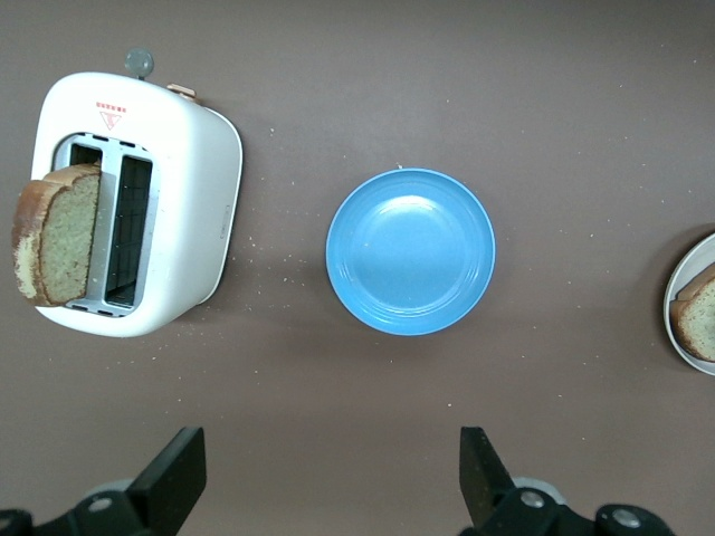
width across the blue plate at x=410, y=251 (inches) ... 8
the beige plate at x=696, y=261 → the toaster at x=170, y=153 length (inches) ... 24
the toaster/the blue plate at x=410, y=251 farther from lens ... blue plate
